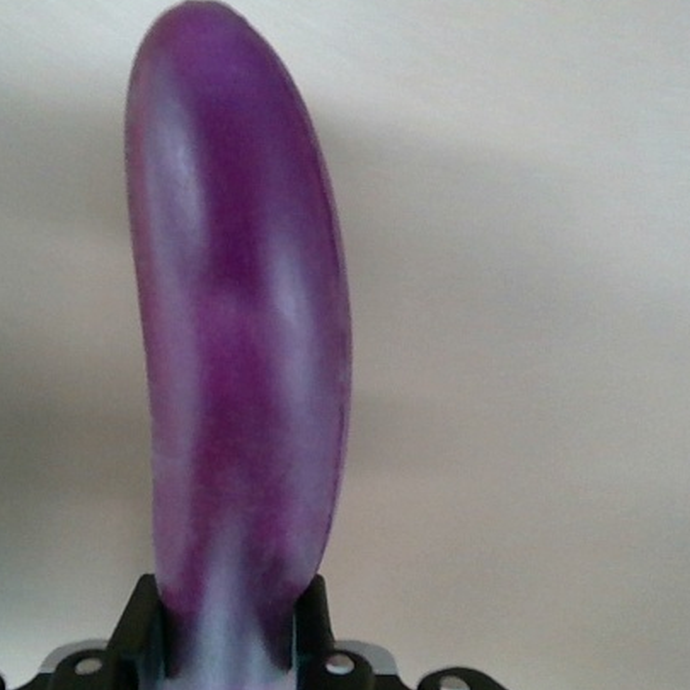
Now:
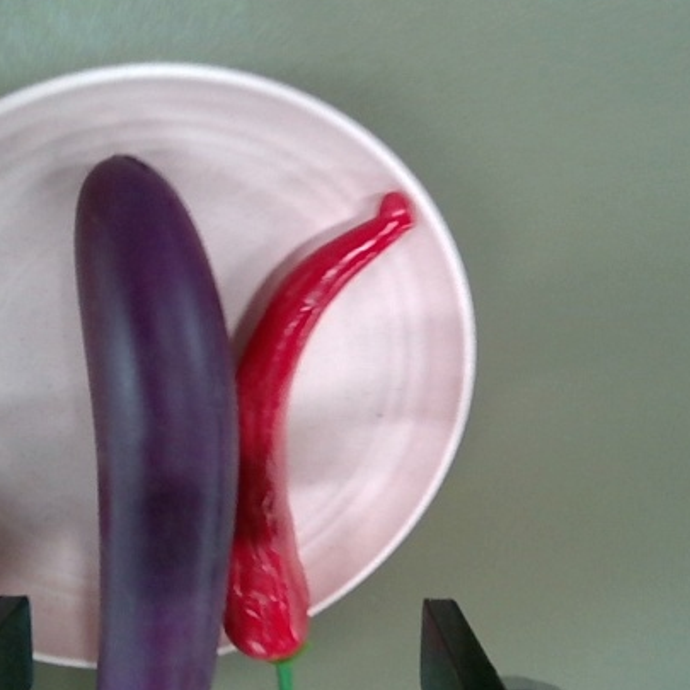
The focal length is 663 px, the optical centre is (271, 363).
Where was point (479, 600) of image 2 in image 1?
out of view
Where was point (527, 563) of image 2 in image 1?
out of view
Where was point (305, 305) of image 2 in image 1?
out of view
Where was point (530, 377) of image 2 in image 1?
out of view
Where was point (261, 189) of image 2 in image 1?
out of view
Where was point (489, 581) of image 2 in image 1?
out of view
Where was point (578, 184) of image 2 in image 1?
[62, 51]
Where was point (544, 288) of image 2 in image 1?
[0, 169]
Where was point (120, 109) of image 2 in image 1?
out of view
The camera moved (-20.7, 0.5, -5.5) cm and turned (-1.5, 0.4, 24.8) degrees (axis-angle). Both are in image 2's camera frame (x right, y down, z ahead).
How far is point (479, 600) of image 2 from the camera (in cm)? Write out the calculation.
Match in image 1: out of view, so can't triangulate
Depth by eye ~ 30.4 cm
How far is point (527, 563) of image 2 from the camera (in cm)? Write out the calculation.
Match in image 1: out of view, so can't triangulate
Depth by eye ~ 30.4 cm
